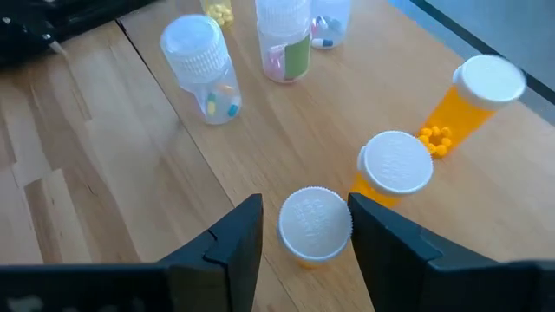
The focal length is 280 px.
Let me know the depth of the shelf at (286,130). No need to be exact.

Roughly 7 inches.

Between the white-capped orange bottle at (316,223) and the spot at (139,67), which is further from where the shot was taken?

The spot at (139,67).

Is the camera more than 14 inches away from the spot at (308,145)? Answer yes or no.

No.

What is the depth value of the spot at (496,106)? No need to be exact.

Roughly 5 inches.

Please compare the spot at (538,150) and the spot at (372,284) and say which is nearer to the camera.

The spot at (372,284).

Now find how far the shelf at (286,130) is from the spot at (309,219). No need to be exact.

Roughly 4 inches.

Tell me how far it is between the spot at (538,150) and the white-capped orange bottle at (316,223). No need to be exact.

Roughly 7 inches.

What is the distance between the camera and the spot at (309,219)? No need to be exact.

Roughly 4 inches.

